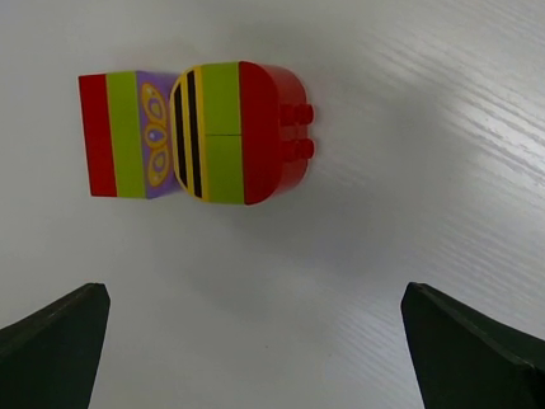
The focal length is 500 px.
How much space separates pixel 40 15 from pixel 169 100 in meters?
0.120

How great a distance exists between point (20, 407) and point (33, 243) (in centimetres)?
25.5

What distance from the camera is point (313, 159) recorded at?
0.262 m

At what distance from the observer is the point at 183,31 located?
26.9cm

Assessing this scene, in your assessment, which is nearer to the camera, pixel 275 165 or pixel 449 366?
pixel 449 366

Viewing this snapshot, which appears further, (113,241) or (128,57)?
(113,241)

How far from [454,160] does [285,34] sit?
10.4 cm

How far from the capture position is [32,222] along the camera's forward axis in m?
0.320

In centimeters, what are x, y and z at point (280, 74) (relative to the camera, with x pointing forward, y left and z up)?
(22.6, -0.3, 5.8)

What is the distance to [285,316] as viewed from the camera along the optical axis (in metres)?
0.283

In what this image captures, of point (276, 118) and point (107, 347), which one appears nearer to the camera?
point (276, 118)

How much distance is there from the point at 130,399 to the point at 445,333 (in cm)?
26.8

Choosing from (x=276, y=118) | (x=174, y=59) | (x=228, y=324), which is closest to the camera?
(x=276, y=118)

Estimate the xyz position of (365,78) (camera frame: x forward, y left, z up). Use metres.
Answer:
(0.248, -0.045, 0.062)

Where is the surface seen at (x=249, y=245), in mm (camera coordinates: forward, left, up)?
(281, 13, -23)

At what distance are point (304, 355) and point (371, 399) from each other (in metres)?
0.045

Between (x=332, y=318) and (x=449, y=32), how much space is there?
0.156 m

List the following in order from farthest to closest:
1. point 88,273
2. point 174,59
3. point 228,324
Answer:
point 88,273 → point 228,324 → point 174,59

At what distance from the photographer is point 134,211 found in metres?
0.298

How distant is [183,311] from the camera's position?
0.988 ft

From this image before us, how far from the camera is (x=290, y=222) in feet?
0.893

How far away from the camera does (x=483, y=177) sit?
0.241 m

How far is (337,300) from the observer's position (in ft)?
0.895
